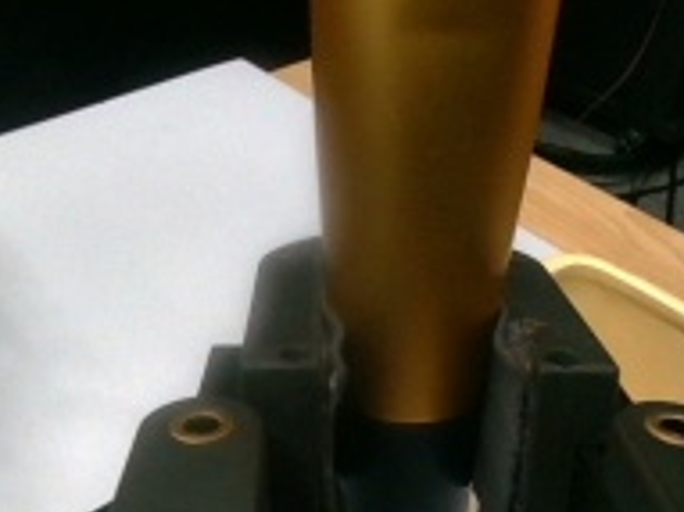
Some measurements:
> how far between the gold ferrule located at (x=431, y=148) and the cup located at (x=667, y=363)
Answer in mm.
~205 mm
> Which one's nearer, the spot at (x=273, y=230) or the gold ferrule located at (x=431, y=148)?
The gold ferrule located at (x=431, y=148)
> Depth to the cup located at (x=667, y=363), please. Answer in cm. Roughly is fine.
~25 cm
